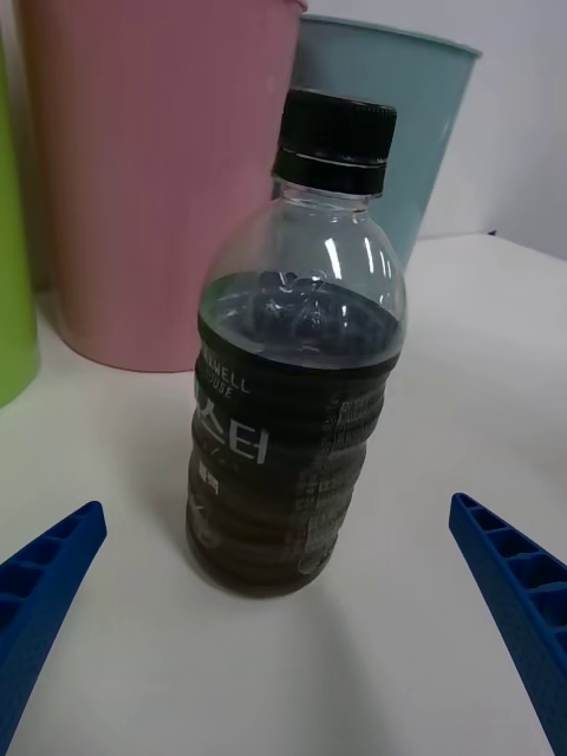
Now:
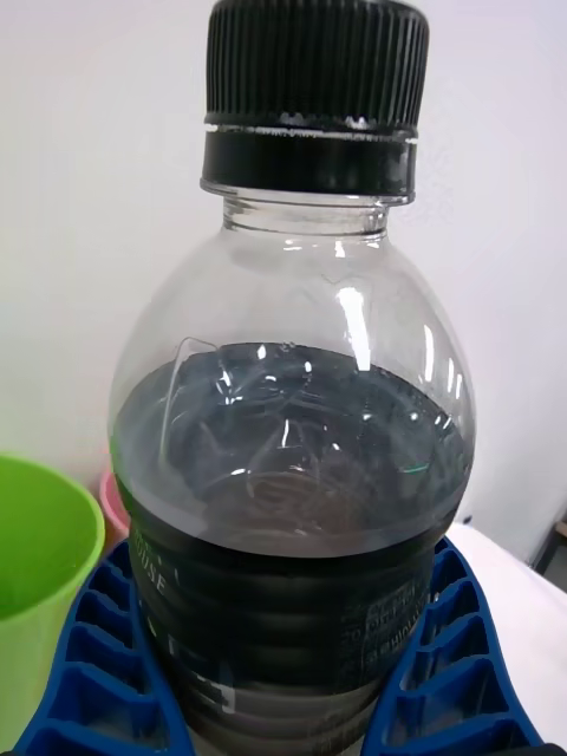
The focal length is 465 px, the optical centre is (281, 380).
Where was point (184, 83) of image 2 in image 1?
out of view
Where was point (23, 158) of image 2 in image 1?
out of view
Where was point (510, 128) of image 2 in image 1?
out of view
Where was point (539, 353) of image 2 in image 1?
out of view
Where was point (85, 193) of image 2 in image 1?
out of view
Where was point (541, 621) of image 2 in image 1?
out of view
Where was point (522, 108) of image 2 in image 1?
out of view
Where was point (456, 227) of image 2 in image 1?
out of view
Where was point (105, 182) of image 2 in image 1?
out of view
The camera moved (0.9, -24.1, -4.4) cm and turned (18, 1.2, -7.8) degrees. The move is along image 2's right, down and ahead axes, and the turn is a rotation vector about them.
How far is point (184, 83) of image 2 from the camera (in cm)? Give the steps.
In image 1: out of view, so can't triangulate
Estimated depth ≈ 33.2 cm
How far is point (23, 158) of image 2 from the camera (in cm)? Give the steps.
In image 1: out of view, so can't triangulate
Estimated depth ≈ 29.4 cm
